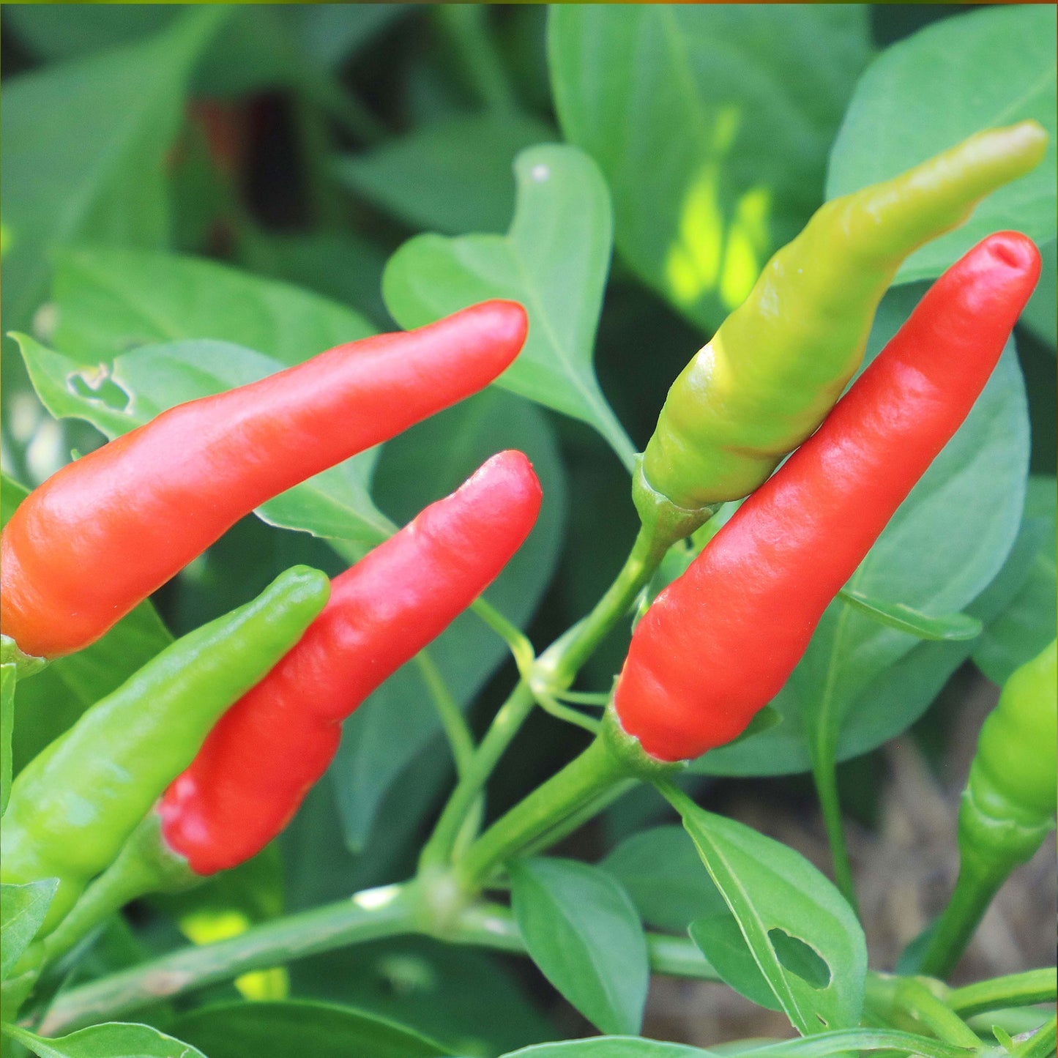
The distance between the lens and the broad green leaf located at 908,575 is 16.3 cm.
The camera's distance to the green chili pepper located at 808,328 comes out to 12.0 cm.
Relative to the camera, the surface at 67,627 sits at a depth of 14.2 cm.
From the viewpoint of this photo, the surface at 91,531 is 13.8 cm away.
The camera sees the ripening pepper located at 817,515 at a depth of 13.0 cm.
Along the camera's viewing axis, the surface at 494,424 is 21.4 cm out.
The direct distance between the ripening pepper located at 817,515 and the green chili pepper located at 808,328 works out to 1.6 cm.
